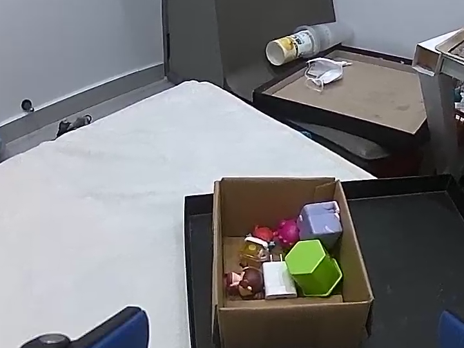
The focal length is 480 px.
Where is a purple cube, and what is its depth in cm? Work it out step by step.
Pixel: (319, 223)
Edge pixels: (299, 229), (341, 224)
Apparent size = sqrt((341 - 299)^2 + (229 - 224)^2) = 42 px
Physical size: about 5.0 cm
Distance from the camera = focal length * physical size / apparent size = 480 * 5.0 / 42 = 57.1 cm
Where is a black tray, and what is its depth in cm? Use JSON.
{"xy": [430, 255], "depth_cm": 64.6}
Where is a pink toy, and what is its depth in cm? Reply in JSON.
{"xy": [287, 234], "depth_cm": 60.4}
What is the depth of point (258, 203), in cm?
60.4
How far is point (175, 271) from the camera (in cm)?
59.6
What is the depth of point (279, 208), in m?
0.611
